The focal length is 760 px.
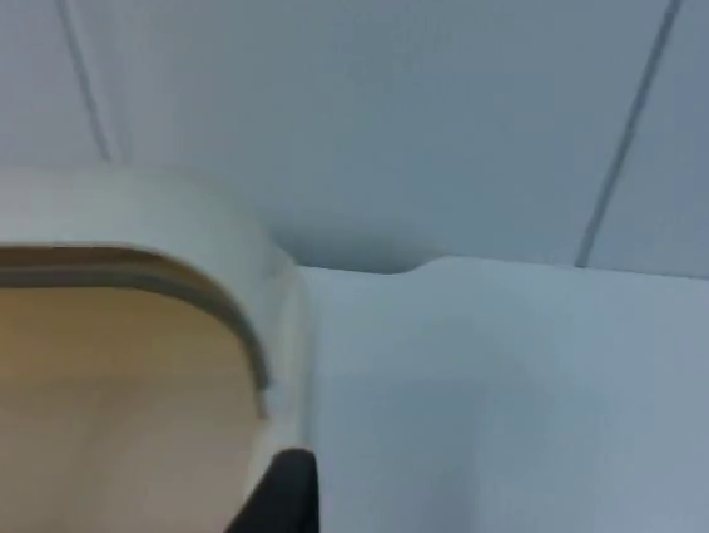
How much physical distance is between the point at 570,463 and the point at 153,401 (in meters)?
0.301

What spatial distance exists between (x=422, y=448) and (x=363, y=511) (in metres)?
0.063

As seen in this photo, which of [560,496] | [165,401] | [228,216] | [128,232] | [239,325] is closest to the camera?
[128,232]

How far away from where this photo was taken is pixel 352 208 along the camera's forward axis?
0.638 m

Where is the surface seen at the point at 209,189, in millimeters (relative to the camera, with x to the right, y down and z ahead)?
(-70, -37, 372)

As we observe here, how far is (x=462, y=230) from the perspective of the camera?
0.640m

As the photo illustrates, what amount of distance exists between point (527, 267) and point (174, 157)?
0.311m

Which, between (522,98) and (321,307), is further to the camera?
(321,307)

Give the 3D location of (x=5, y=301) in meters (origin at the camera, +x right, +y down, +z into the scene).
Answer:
(-0.237, 0.024, 0.521)

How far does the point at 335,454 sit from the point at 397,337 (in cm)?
11.6

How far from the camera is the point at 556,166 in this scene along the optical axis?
0.573 meters

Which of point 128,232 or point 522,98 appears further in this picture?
point 522,98

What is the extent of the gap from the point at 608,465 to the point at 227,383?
0.278 meters

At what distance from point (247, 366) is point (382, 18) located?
26.3cm

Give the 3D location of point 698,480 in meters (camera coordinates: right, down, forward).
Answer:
(0.233, 0.146, 0.519)

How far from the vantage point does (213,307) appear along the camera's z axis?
331 mm

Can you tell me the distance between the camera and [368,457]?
1.748 feet

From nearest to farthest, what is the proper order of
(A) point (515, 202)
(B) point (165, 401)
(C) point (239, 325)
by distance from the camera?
(C) point (239, 325), (B) point (165, 401), (A) point (515, 202)

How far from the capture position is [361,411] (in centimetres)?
55.9

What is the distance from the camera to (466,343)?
23.75 inches

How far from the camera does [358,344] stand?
60.4cm

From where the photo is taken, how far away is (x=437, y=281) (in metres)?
0.650

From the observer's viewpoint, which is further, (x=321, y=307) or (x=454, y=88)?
(x=321, y=307)
